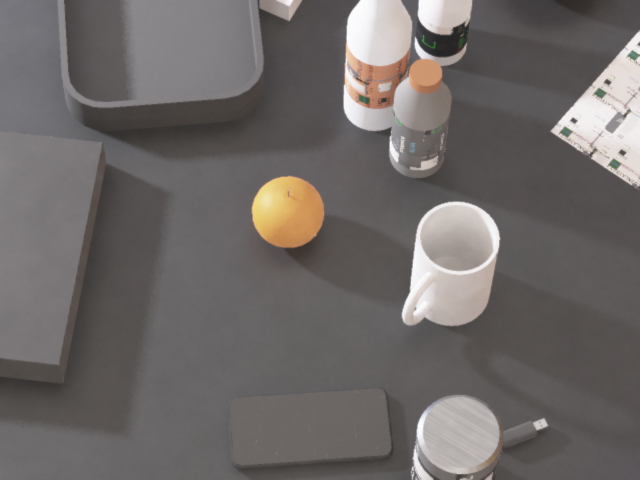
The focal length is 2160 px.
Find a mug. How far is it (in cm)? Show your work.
Location: (452, 249)
Opposite edges: (414, 260), (492, 273)
Span in pixels = √((492 − 414)² + (273 − 260)²) = 79 px
Physical span ≈ 7.1 cm
Distance from the camera = focal length × physical span / span in pixels = 2160 × 7.1 / 79 = 194.1 cm
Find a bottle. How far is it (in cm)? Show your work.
Location: (420, 121)
Opposite edges: (393, 115), (448, 121)
Span in pixels = √((448 − 393)² + (121 − 115)²) = 55 px
Physical span ≈ 5.1 cm
Distance from the camera = focal length × physical span / span in pixels = 2160 × 5.1 / 55 = 200.3 cm
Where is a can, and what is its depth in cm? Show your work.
Location: (458, 441)
Opposite edges: (416, 437), (503, 437)
Span in pixels = 503 − 416 = 87 px
Physical span ≈ 7.4 cm
Distance from the camera = focal length × physical span / span in pixels = 2160 × 7.4 / 87 = 183.7 cm
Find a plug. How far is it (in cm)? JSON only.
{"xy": [523, 432], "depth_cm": 195.0}
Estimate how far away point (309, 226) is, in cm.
201.0
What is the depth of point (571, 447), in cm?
195.6
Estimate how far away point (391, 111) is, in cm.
209.2
